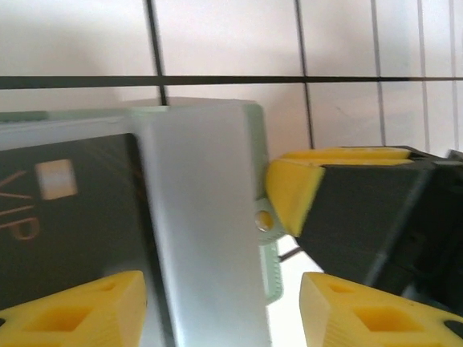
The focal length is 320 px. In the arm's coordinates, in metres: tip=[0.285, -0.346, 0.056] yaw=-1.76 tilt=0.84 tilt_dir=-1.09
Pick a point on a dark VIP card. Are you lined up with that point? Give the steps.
Dark VIP card: at (51, 218)
Where the gripper would land, going straight down: (164, 263)
Error right in the image ≈ -0.037 m
Error up in the image ≈ 0.019 m
Image right, in the arm's axes = (cos(yaw), sin(yaw)) = (cos(-1.76), sin(-1.76)) = (-0.188, -0.982)
Image up, in the arm's axes = (-sin(yaw), cos(yaw)) = (0.982, -0.188)
Move = error right · image right + error up · image up = -0.037 · (-0.188, -0.982) + 0.019 · (0.982, -0.188) = (0.026, 0.033) m
Goal = tip + move = (0.285, -0.346) + (0.026, 0.033) = (0.311, -0.313) m
Length of the move = √(0.026² + 0.033²) = 0.042 m
Lined up (within 0.02 m)? 0.042 ≥ 0.02, so no
